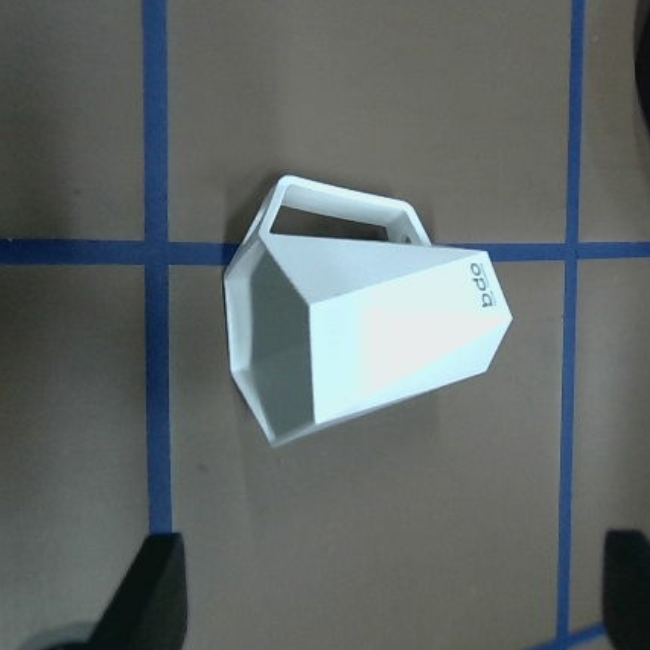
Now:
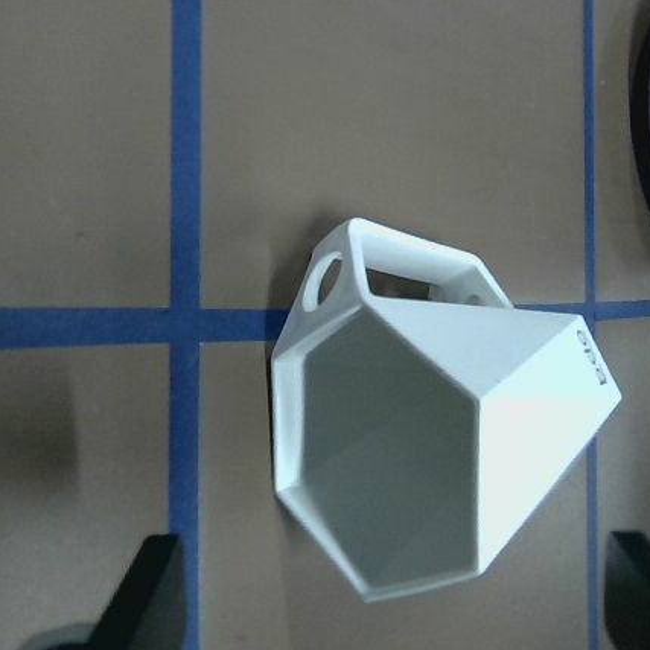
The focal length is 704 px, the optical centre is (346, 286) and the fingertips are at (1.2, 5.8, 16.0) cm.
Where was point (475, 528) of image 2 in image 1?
[312, 395]
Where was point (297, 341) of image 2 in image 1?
[234, 266]
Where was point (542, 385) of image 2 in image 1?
[399, 301]
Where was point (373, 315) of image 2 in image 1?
[266, 247]
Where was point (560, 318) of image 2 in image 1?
[461, 253]
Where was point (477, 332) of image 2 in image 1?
[348, 260]
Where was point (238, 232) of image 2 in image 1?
[199, 185]
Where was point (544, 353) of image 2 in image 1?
[412, 278]
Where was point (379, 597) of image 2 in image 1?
[277, 443]
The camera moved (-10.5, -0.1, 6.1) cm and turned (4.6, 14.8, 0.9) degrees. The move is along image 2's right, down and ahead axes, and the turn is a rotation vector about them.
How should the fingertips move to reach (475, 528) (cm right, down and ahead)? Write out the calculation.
Same point in image 1: (312, 395)
Lens distortion: small
Without the rotation = (312, 395) rotated by (-4.6, -14.8, -0.9) degrees = (123, 463)
Disparity in x = 123 − 475 = -352 px
Pixels from centre = 123 − 346 = -223 px
Depth = (focal length × move right − pixels from centre × move ahead) / disparity = (704 × (-10.5) − (-223) × 6.1) / (-352) = (-7392 − (-1360.3)) / (-352) = -6031.7 / (-352) = 17.1 cm
Right of the camera = (x − centre x) × depth / focal length = (475 − 346) × 17.1 / 704 = 3.1 cm
Down from the camera = (y − centre y) × depth / focal length = (528 − 286) × 17.1 / 704 = 5.9 cm
From the fingertips = (right, down, depth) − fingertips = (3.1, 5.9, 17.1) − (1.2, 5.8, 16.0) = (1.9, 0.1, 1.1) cm
Between the fingers? maybe
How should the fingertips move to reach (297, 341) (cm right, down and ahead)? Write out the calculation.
Same point in image 1: (234, 266)
Lens distortion: small
Without the rotation = (234, 266) rotated by (-4.6, -14.8, -0.9) degrees = (35, 327)
Disparity in x = 35 − 297 = -262 px
Pixels from centre = 35 − 346 = -311 px
Depth = (focal length × move right − pixels from centre × move ahead) / disparity = (704 × (-10.5) − (-311) × 6.1) / (-262) = (-7392 − (-1897.1)) / (-262) = -5494.9 / (-262) = 21.0 cm
Right of the camera = (x − centre x) × depth / focal length = (297 − 346) × 21.0 / 704 = -1.5 cm
Down from the camera = (y − centre y) × depth / focal length = (341 − 286) × 21.0 / 704 = 1.6 cm
From the fingertips = (right, down, depth) − fingertips = (-1.5, 1.6, 21.0) − (1.2, 5.8, 16.0) = (-2.7, -4.2, 5.0) cm
Between the fingers? no
